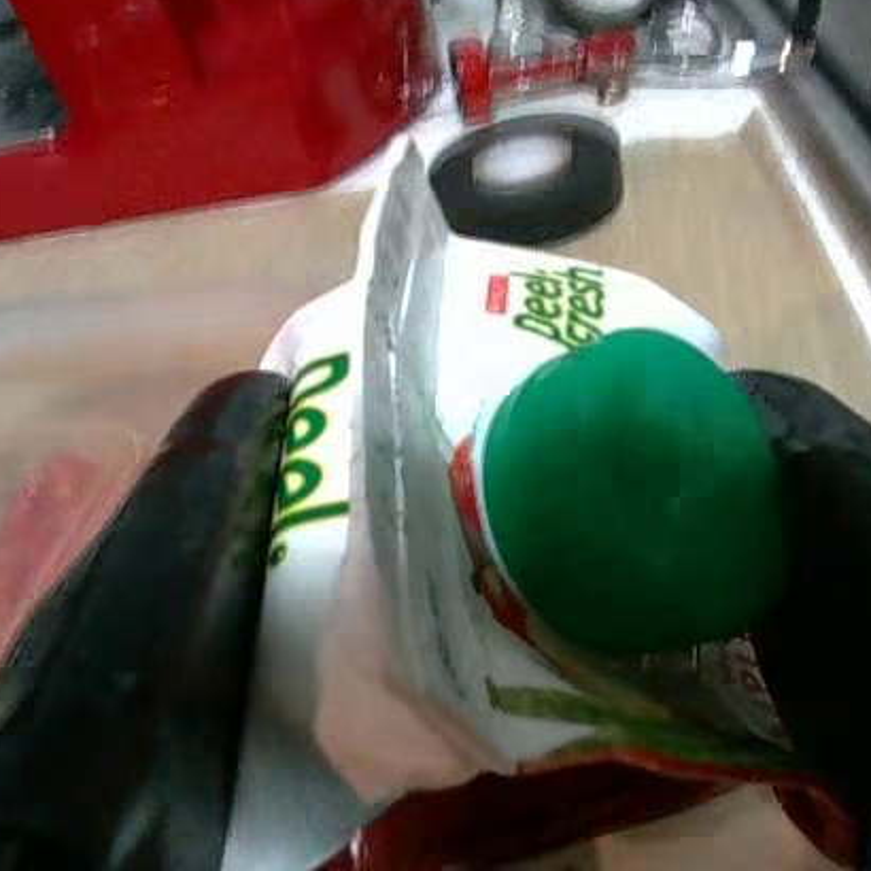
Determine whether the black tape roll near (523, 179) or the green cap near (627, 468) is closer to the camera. The green cap.
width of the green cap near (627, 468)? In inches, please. Around 1 inch.
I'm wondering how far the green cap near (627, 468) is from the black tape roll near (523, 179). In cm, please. Around 25 centimeters.
